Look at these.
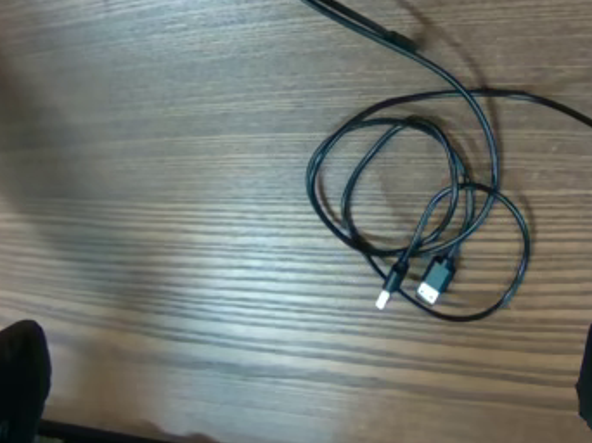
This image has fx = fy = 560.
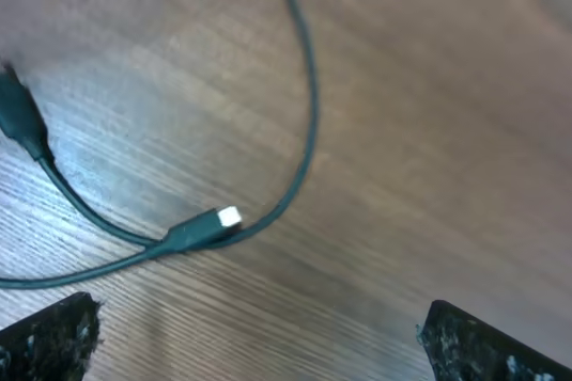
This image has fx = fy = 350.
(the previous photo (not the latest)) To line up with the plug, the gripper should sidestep right.
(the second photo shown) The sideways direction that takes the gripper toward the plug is left.
